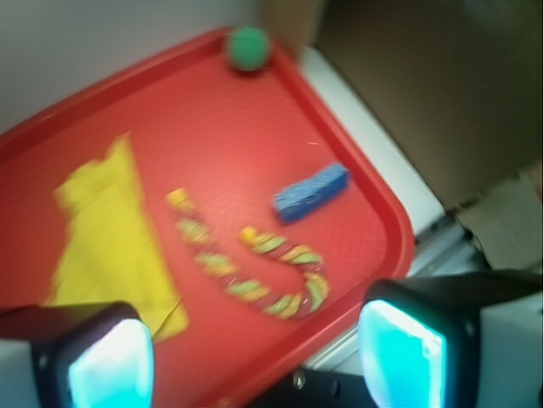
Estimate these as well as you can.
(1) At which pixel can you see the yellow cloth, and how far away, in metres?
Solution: <106, 238>, 0.235 m
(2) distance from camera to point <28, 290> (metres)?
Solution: ~0.232 m
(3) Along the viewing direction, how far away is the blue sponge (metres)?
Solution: ~0.244 m
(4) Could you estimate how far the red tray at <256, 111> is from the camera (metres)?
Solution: ~0.286 m
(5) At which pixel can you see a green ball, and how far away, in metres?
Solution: <249, 48>, 0.277 m
